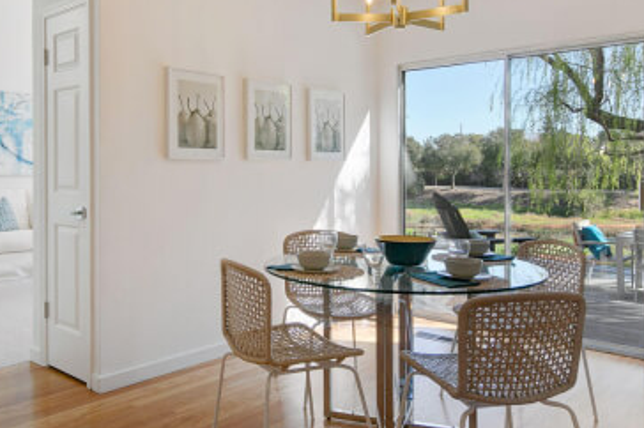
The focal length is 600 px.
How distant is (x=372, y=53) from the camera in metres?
5.25

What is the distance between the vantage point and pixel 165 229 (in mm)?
3629

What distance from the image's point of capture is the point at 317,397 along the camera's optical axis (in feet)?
10.9

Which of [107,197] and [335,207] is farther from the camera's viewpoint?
[335,207]

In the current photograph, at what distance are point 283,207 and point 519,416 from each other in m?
2.12

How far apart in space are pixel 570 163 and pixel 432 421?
2.24 metres

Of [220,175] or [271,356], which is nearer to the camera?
[271,356]

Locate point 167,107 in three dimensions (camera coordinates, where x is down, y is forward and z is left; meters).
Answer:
(-0.65, 3.57, 0.94)

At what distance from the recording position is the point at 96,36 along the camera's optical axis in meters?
3.19

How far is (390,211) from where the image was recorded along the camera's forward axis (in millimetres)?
5287

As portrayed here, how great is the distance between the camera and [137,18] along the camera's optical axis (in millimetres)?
3364

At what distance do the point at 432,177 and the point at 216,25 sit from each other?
7.33 feet

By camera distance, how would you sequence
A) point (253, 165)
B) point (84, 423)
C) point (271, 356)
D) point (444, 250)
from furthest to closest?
point (253, 165) > point (444, 250) > point (84, 423) > point (271, 356)

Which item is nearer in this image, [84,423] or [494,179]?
[84,423]

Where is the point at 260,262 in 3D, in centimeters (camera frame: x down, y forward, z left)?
(34, 428, 44)

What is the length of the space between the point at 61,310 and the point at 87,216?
0.67 m

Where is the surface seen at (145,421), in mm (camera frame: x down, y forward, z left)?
(1010, 2963, 865)

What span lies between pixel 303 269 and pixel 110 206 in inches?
53.6

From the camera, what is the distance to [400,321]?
2946 millimetres

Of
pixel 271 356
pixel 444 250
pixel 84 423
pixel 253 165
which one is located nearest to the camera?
pixel 271 356

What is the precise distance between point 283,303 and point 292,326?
167 cm

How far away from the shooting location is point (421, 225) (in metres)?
5.20

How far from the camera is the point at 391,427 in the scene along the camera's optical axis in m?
2.71
